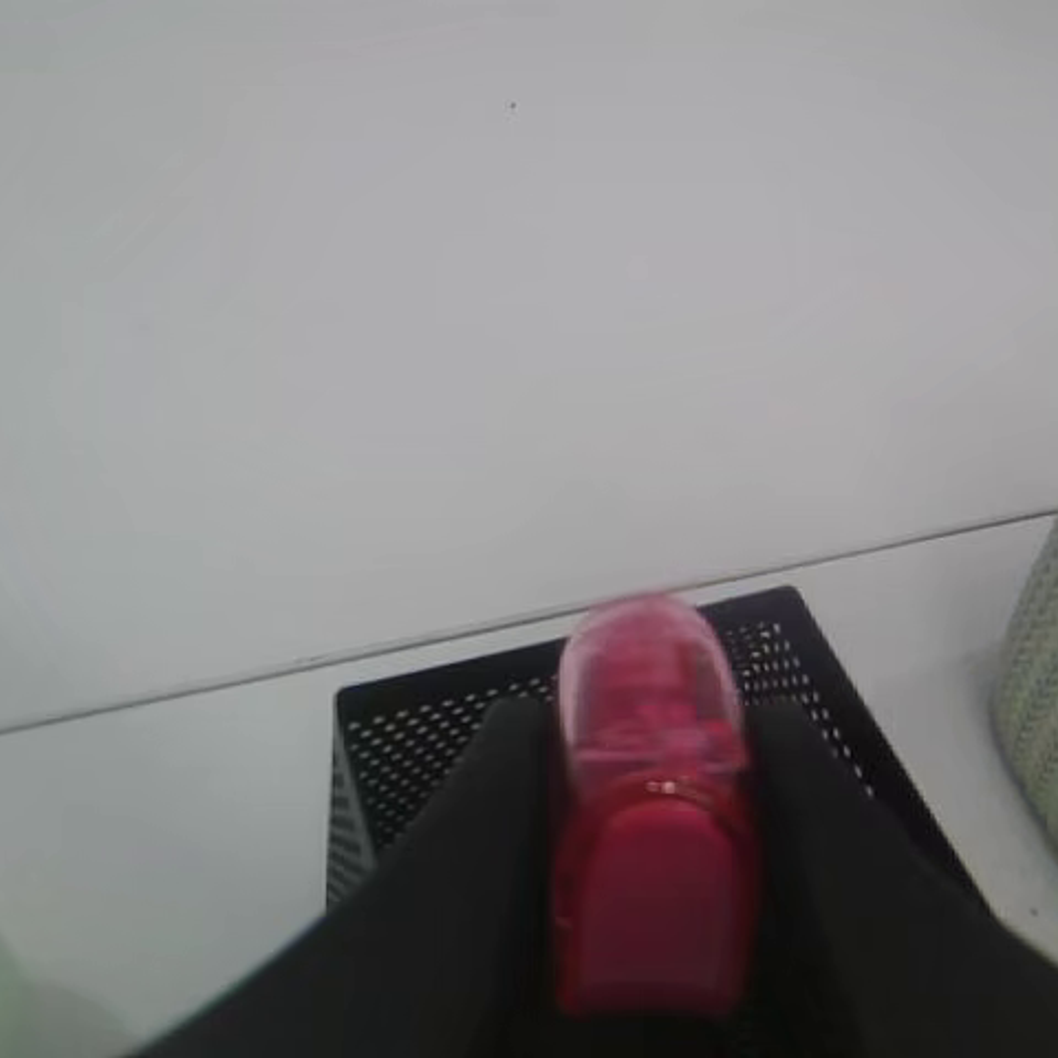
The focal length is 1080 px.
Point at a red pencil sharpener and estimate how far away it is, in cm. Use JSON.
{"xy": [653, 827], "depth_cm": 9.2}
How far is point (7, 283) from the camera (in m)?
0.335
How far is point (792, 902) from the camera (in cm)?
9.0
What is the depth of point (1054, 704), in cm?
25.9
